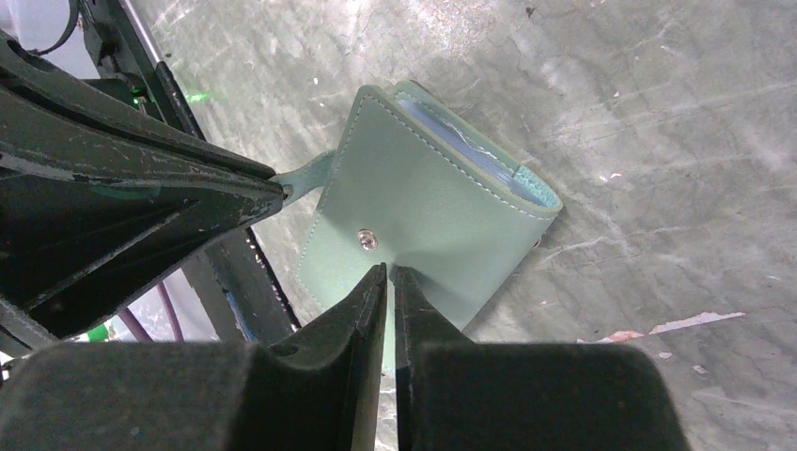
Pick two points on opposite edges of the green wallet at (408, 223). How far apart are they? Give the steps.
True size ~ 8.3 cm
Endpoints: (324, 154), (493, 294)
Size in pixels = sqrt((493 - 324)**2 + (294 - 154)**2) = 219 px
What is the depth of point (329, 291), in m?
0.18
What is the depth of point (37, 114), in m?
0.08
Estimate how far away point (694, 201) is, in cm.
11.0
